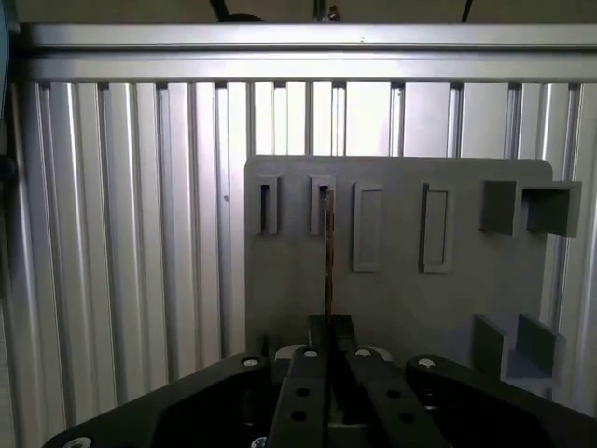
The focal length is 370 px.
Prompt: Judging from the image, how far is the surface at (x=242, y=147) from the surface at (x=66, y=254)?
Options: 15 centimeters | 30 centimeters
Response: 15 centimeters

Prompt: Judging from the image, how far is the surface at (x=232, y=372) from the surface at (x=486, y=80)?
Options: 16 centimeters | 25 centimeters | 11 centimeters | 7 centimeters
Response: 25 centimeters

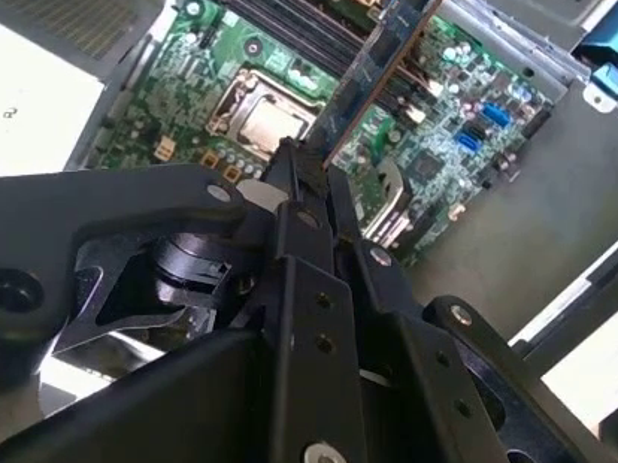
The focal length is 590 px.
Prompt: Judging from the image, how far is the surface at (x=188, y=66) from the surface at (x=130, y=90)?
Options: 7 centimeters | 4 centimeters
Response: 4 centimeters

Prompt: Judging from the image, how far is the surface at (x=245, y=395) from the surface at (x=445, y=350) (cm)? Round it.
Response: 3 centimeters

